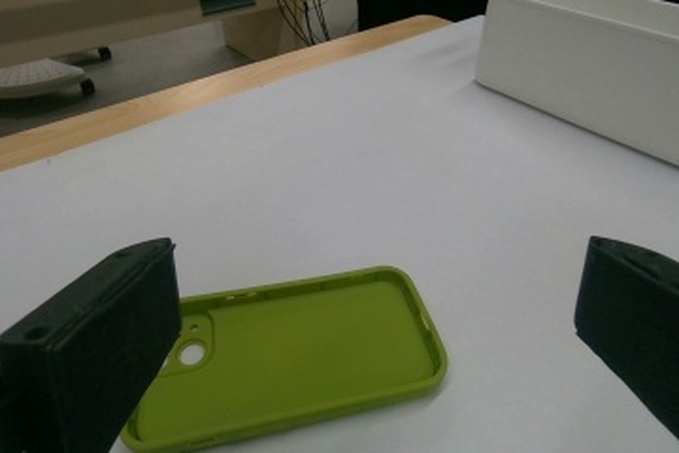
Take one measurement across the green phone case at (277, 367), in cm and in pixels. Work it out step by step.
Real size ≈ 7.7 cm
Edge pixels: (259, 287), (291, 427)
Size in the image = √((291 - 259)² + (427 - 287)²) = 144 px
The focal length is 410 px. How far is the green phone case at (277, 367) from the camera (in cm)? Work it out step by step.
Depth = focal length · real size / size in the image = 410 · 7.7 / 144 = 21.9 cm
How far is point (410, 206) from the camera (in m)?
0.300
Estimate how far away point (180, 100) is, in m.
0.438
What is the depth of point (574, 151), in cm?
35.8
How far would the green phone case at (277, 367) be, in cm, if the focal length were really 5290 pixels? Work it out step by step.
Depth = focal length · real size / size in the image = 5290 · 7.7 / 144 = 282.9 cm
